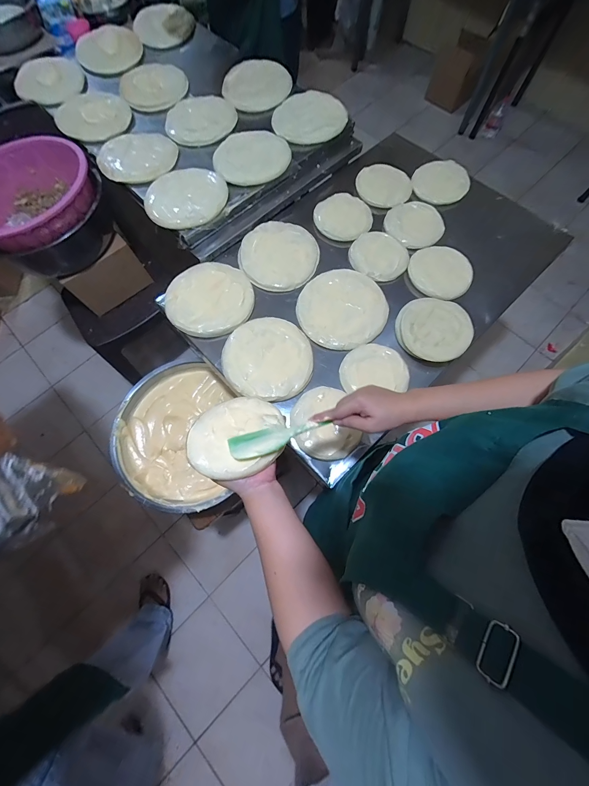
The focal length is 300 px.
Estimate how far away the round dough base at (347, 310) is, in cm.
70.4
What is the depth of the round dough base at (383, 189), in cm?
83.2
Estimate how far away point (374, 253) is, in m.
0.733
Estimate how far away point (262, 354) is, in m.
0.645
